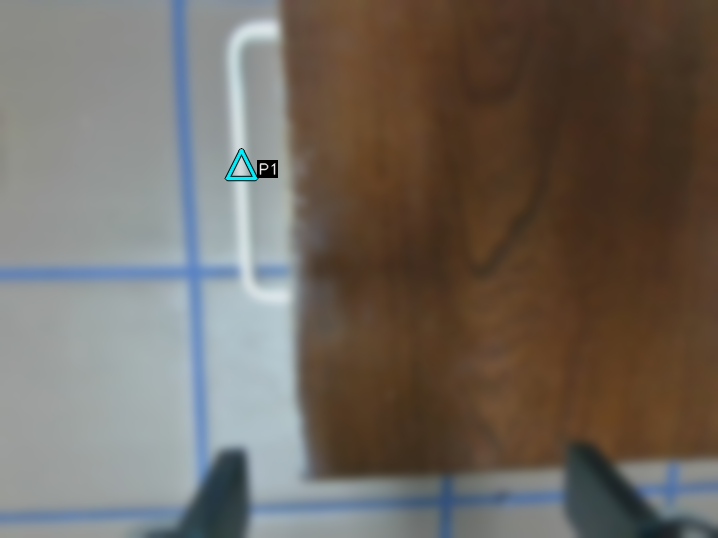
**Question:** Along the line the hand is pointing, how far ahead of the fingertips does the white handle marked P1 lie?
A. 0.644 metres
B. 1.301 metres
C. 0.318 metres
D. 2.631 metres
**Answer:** C.

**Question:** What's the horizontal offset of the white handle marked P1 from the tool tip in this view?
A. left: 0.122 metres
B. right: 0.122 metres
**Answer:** A.

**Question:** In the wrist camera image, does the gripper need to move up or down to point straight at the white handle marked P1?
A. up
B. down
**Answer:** A.

